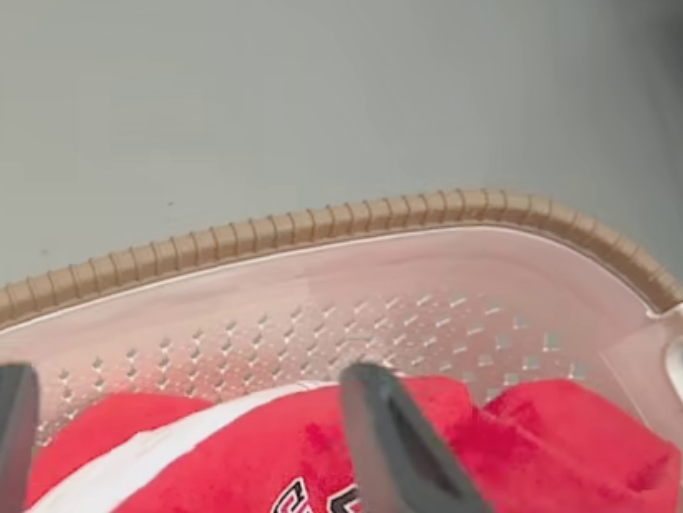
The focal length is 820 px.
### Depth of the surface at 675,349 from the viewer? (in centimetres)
26.9

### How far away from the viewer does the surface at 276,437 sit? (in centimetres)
24.8

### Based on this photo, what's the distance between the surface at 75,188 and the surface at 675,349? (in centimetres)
30.0

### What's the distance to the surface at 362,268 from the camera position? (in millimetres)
272

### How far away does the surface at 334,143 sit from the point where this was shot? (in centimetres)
47.6

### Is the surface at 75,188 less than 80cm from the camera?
Yep.

